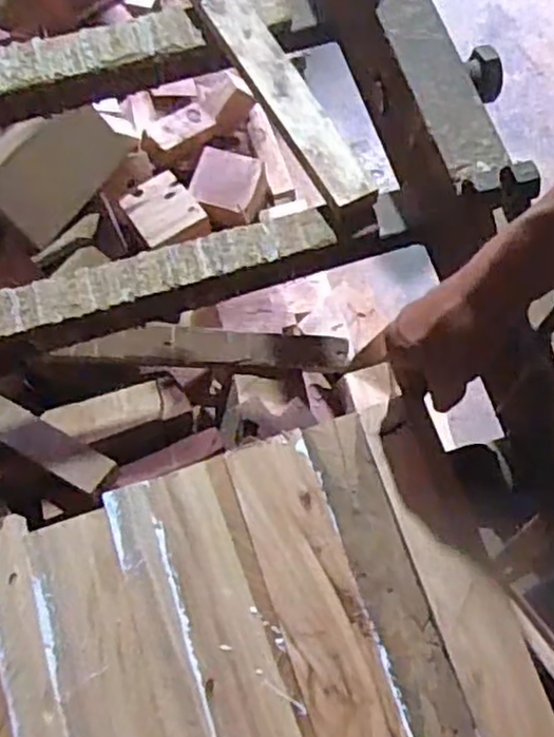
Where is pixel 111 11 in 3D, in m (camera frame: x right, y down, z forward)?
(-0.348, -0.761, 1.620)

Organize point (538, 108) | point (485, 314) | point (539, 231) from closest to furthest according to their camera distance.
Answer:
point (539, 231)
point (485, 314)
point (538, 108)

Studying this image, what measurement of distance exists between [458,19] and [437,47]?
123.3 centimetres

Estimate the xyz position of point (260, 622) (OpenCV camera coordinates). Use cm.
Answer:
(-1.1, 18.0, 51.3)

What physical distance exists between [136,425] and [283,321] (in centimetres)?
38.3

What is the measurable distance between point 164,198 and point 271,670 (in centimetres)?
95.8

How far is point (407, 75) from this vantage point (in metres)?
0.613

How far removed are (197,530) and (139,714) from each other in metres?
0.128

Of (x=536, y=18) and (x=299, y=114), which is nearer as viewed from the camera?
(x=299, y=114)

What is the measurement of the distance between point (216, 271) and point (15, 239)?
684 millimetres

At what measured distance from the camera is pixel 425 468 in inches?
21.46

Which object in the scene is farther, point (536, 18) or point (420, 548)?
point (536, 18)

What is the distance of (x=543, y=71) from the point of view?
1.644 meters

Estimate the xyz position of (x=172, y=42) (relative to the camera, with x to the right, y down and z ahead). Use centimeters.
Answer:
(-9.9, -31.6, 73.2)

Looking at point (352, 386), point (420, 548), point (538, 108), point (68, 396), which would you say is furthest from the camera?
point (538, 108)

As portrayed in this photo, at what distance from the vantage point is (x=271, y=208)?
4.782 ft

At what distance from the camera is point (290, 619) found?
1.679ft

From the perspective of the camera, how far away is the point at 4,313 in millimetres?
633

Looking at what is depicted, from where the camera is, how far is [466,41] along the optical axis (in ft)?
5.583

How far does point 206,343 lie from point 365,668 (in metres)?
0.671

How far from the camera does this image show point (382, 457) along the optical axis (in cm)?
54.7

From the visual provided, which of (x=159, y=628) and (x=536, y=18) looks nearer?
(x=159, y=628)

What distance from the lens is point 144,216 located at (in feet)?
4.249
